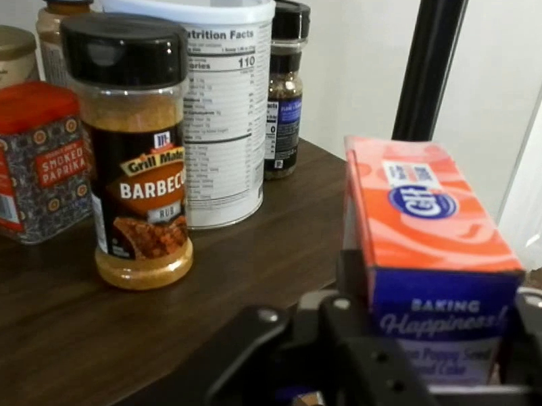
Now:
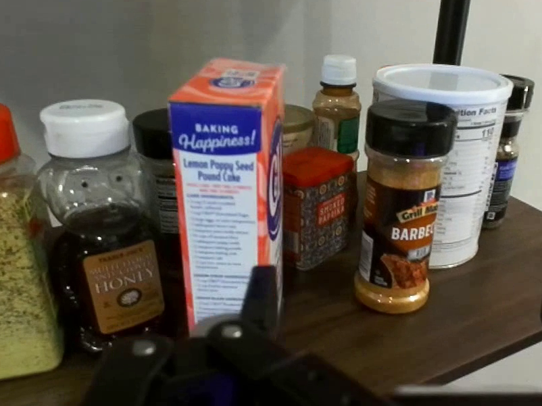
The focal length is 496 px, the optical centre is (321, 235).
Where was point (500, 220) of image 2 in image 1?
[290, 168]
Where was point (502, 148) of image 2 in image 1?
[281, 85]
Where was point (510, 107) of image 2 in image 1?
[281, 35]
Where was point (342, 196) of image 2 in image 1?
[77, 145]
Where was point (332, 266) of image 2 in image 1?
[81, 235]
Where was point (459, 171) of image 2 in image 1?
[218, 111]
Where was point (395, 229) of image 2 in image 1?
[124, 185]
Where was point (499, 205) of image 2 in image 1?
[286, 152]
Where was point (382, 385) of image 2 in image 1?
[113, 388]
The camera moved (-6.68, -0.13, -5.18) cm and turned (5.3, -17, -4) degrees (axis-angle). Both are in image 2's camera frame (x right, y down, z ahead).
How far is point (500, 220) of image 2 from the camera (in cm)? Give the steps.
Same point in image 1: (290, 168)
Lens distortion: small
With the camera's turn undone = (290, 168) rotated by (-5.3, 17, 4) degrees = (442, 217)
Parallax in x = 442 - 500 = -58 px
Pixels from centre = 442 - 321 = 121 px
Depth = (focal length × move right - pixels from centre × move ahead) / parallax = (496 × (-6.68) - 121 × (-5.18)) / (-58) = (-3313.28 - (-626.78)) / (-58) = -2686.5 / (-58) = 46.3 cm
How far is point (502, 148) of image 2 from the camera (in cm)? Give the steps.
Same point in image 1: (281, 85)
Lens distortion: small
With the camera's turn undone = (281, 85) rotated by (-5.3, 17, 4) degrees = (438, 134)
Parallax in x = 438 - 502 = -64 px
Pixels from centre = 438 - 321 = 117 px
Depth = (focal length × move right - pixels from centre × move ahead) / parallax = (496 × (-6.68) - 117 × (-5.18)) / (-64) = (-3313.28 - (-606.06)) / (-64) = -2707.22 / (-64) = 42.3 cm
